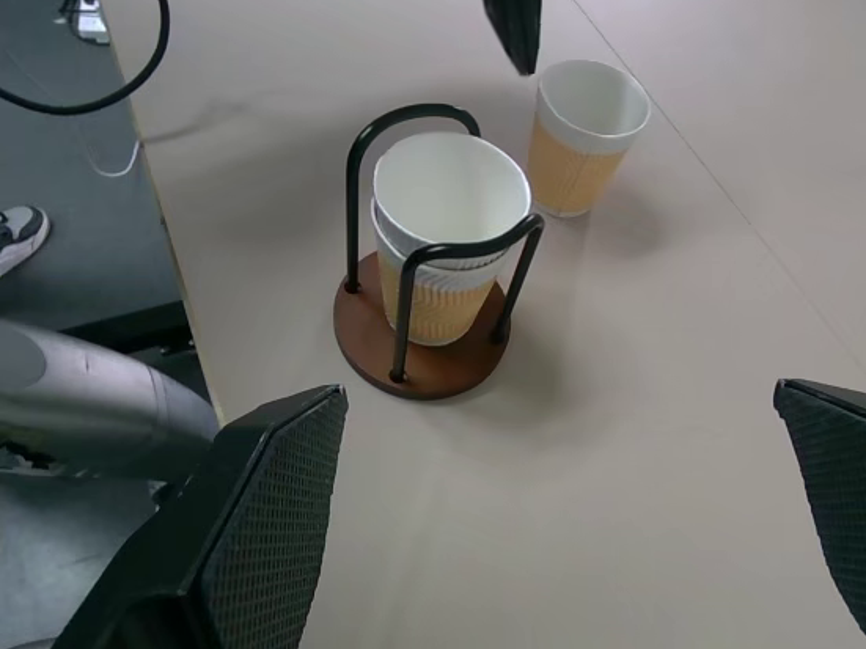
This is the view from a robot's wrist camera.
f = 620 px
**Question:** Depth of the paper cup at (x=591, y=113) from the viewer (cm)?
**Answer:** 41.8

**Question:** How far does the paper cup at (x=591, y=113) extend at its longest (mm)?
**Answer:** 99

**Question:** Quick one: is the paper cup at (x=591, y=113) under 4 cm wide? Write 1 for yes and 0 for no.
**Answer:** 0

